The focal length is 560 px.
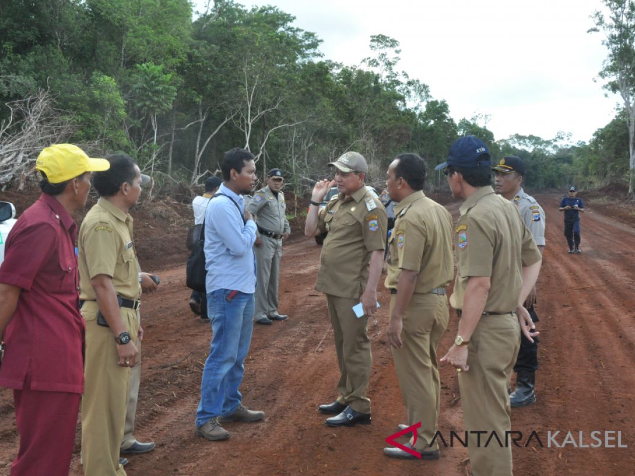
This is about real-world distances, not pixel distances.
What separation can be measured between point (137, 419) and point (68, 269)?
2404 millimetres

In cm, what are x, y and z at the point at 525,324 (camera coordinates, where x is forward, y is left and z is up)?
(377, -138, -58)

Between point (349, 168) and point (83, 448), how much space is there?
277 centimetres

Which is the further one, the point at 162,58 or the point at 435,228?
the point at 162,58

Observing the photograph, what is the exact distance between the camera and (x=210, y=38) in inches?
1090

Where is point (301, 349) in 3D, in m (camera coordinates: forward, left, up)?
(6.84, 0.20, -1.36)

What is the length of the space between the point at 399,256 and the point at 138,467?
7.58 feet

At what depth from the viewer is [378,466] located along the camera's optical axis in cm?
390

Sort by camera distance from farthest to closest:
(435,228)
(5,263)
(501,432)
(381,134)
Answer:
(381,134) > (435,228) > (501,432) > (5,263)

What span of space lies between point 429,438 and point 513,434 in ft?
2.92

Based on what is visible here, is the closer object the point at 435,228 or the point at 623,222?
the point at 435,228

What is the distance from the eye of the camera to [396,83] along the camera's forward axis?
153 feet

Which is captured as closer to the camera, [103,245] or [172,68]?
[103,245]

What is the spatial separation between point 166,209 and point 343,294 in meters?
14.6

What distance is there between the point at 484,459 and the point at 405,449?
1135mm

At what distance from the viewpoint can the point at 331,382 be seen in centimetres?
568

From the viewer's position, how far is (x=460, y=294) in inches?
129

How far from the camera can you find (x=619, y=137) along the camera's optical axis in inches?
1998

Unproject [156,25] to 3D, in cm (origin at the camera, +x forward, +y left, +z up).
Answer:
(2486, 717, 949)

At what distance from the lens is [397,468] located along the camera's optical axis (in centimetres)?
389

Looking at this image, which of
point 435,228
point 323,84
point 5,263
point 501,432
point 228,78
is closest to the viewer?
point 5,263

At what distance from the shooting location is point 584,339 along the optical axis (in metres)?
7.30

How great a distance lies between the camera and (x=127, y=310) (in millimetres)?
3322
